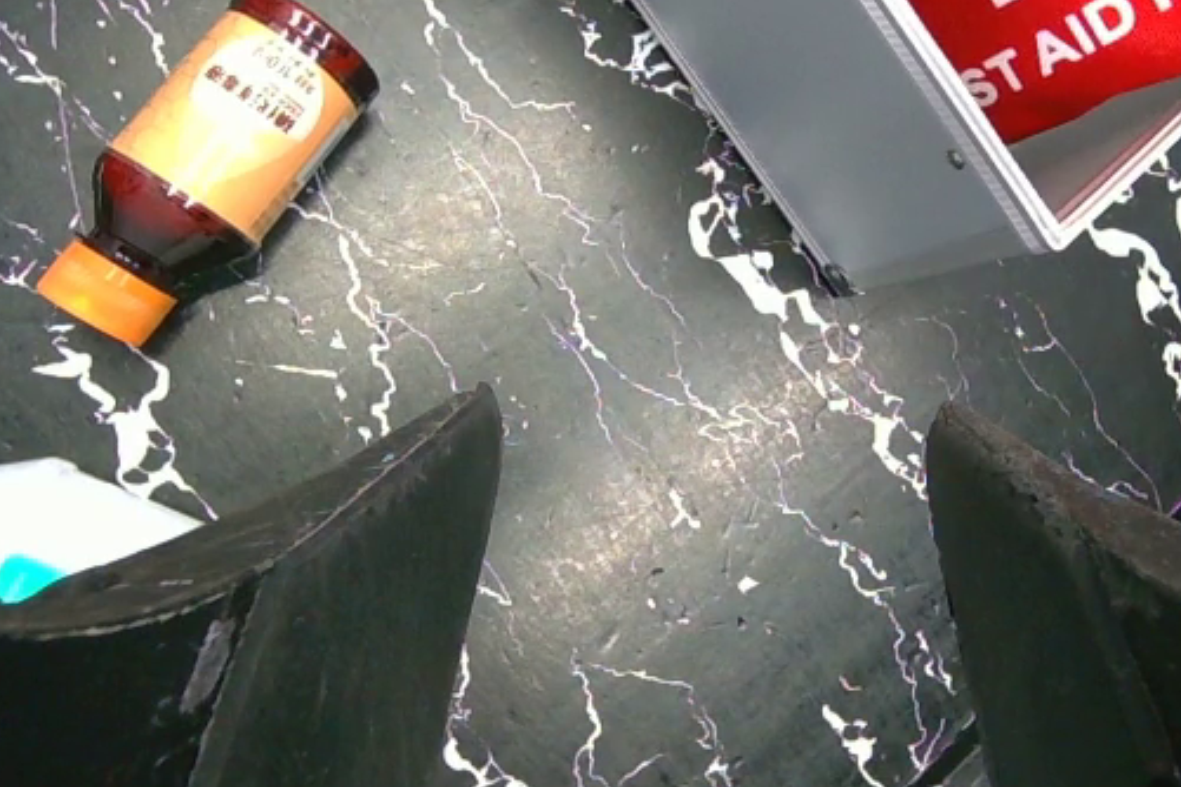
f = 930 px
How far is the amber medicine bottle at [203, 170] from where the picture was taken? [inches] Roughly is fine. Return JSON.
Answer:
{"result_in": 9}
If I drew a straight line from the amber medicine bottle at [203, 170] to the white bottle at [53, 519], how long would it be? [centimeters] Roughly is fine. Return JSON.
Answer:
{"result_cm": 9}
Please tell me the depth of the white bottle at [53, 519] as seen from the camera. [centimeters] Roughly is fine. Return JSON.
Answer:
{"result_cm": 22}
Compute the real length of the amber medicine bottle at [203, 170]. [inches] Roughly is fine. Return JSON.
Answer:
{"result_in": 4}
